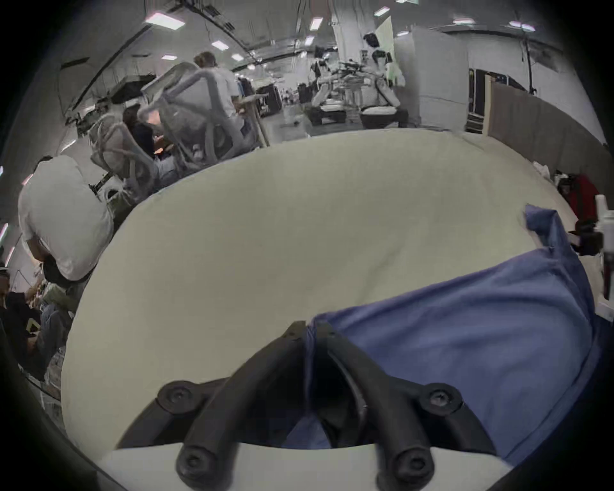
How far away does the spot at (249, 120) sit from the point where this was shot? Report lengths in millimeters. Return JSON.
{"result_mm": 1057}
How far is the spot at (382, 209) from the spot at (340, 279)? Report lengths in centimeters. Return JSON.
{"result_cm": 14.3}
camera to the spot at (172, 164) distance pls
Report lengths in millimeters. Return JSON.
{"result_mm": 1082}
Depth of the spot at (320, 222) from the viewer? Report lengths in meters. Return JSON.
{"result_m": 0.274}
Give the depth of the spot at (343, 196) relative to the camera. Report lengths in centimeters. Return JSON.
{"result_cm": 31.0}
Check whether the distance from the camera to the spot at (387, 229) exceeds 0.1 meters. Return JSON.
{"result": true}
